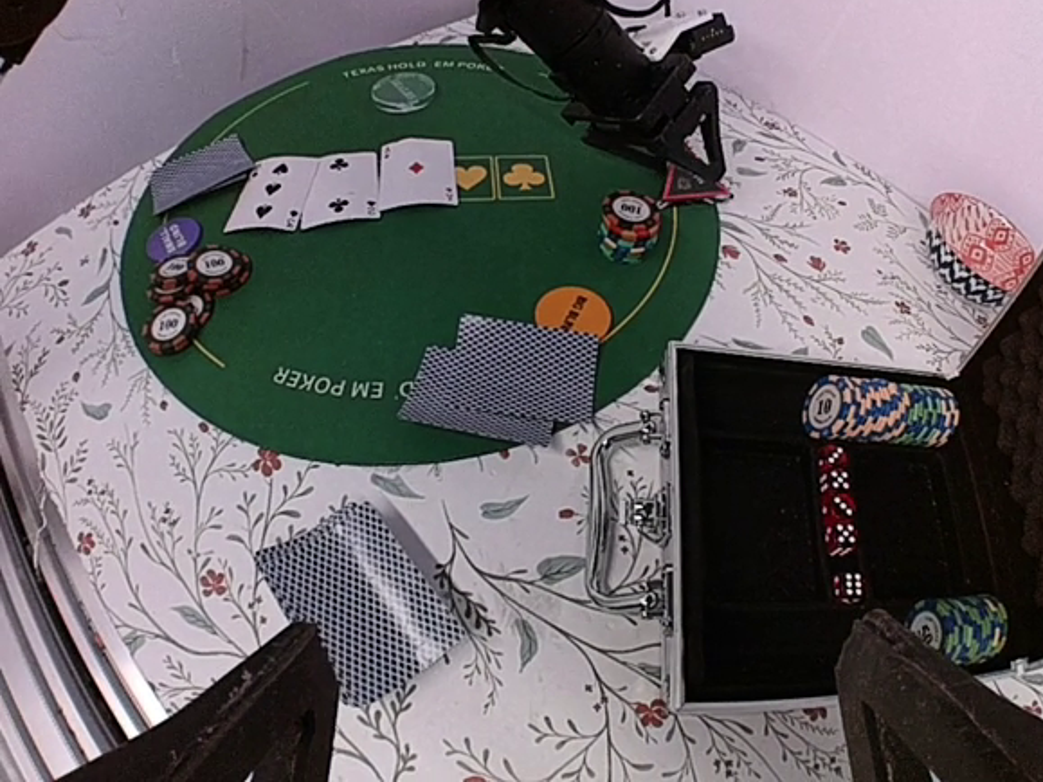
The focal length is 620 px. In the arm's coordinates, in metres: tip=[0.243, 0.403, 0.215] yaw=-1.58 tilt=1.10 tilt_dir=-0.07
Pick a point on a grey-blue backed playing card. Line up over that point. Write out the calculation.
Grey-blue backed playing card: at (346, 579)
Going straight down, the gripper lands at: (541, 719)
Offset right in the picture ≈ -0.094 m
Offset up in the picture ≈ 0.058 m
Picture right, in the arm's axes = (cos(yaw), sin(yaw)) = (cos(-1.58), sin(-1.58)) = (-0.009, -1.000)
Picture up, in the arm's axes = (-sin(yaw), cos(yaw)) = (1.000, -0.009)
Move = offset right × picture right + offset up × picture up = -0.094 × (-0.009, -1.000) + 0.058 × (1.000, -0.009) = (0.059, 0.093) m
Goal = tip + move = (0.243, 0.403) + (0.059, 0.093) = (0.302, 0.496) m
Distance to move = √(0.059² + 0.093²) = 0.110 m
Lined up already (within 0.02 m)? 0.110 ≥ 0.02, so no
